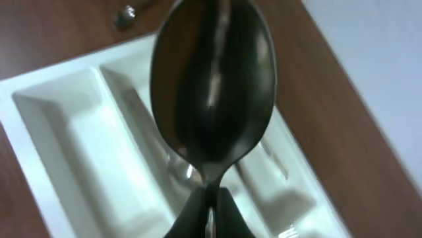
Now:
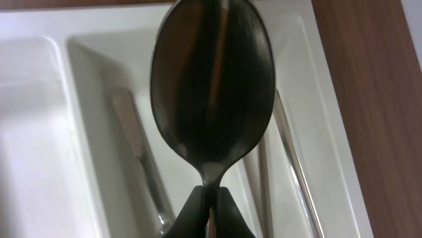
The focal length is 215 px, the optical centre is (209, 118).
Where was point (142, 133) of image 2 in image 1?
[147, 110]
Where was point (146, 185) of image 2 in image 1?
[155, 138]
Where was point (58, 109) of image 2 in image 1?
[98, 106]
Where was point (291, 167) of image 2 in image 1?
hidden
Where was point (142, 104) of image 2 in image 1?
[142, 94]
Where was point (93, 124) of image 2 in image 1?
[120, 105]
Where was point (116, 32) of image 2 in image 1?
[121, 57]
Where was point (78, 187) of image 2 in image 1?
[119, 144]
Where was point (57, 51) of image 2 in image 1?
[96, 72]
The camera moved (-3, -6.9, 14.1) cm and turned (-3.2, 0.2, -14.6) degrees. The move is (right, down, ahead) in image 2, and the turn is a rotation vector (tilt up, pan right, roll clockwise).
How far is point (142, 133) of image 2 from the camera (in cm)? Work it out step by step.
In image 1: (147, 110)
Lens distortion: small
Without the rotation = (147, 110) rotated by (3.2, -0.2, 14.6) degrees = (151, 82)
Shift in y = 82 - 133 = -51 px
Pixels from centre = 82 - 118 = -36 px
Depth = (focal length * move down - pixels from centre * move ahead) / shift = (215 * (-6.9) - (-36) * 14.1) / (-51) = (-1483.5 - (-507.6)) / (-51) = -975.9 / (-51) = 19.1 cm
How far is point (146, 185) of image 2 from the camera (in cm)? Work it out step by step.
In image 1: (155, 138)
Lens distortion: small
Without the rotation = (155, 138) rotated by (3.2, -0.2, 14.6) degrees = (153, 112)
Shift in y = 112 - 185 = -73 px
Pixels from centre = 112 - 118 = -6 px
Depth = (focal length * move down - pixels from centre * move ahead) / shift = (215 * (-6.9) - (-6) * 14.1) / (-73) = (-1483.5 - (-84.6)) / (-73) = -1398.9 / (-73) = 19.2 cm
